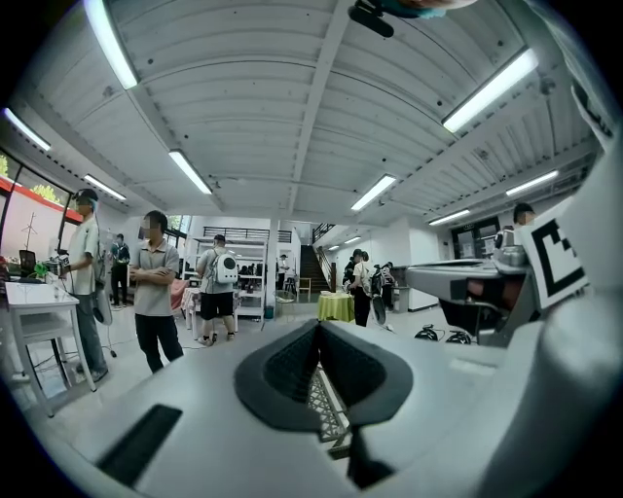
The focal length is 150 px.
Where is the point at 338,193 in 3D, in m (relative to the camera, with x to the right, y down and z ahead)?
(0.579, -1.191, 3.110)

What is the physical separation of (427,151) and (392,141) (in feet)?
2.07

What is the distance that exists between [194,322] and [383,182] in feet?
11.68

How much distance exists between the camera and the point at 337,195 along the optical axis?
10.441 ft

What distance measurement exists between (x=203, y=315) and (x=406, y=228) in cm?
492.6

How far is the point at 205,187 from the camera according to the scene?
2.12 meters

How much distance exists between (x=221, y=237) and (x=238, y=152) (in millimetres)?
1352

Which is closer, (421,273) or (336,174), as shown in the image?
(421,273)

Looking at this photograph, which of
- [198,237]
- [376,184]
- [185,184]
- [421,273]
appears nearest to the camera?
[421,273]

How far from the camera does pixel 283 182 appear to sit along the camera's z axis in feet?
8.43

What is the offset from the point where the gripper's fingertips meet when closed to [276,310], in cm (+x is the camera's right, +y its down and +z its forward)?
(-95.9, 168.7, 362.4)

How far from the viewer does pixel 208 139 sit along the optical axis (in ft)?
5.02

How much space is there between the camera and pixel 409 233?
11.969 ft

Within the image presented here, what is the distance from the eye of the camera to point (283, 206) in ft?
12.55

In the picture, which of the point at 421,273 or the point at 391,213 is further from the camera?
the point at 391,213

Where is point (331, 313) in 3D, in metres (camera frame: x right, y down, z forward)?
(0.321, 1.112, 2.294)

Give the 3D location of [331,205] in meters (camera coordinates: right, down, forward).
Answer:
(0.505, -1.073, 3.727)

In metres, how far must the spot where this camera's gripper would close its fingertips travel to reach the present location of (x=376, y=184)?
2.40

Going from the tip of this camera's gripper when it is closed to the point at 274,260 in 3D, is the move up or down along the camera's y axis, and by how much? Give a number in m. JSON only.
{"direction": "down", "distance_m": 0.294}

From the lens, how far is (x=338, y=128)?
1539 mm

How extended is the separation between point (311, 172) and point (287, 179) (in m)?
0.49

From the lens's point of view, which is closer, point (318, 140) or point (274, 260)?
point (318, 140)

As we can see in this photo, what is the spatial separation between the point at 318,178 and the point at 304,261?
3183 millimetres

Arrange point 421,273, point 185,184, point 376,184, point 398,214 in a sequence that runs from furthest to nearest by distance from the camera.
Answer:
point 398,214, point 185,184, point 376,184, point 421,273

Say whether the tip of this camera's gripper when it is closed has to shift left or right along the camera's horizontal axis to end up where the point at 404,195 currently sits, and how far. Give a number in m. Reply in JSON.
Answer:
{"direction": "right", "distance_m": 2.081}

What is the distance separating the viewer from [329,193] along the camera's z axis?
10.233ft

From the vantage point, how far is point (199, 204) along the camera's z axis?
11.083 ft
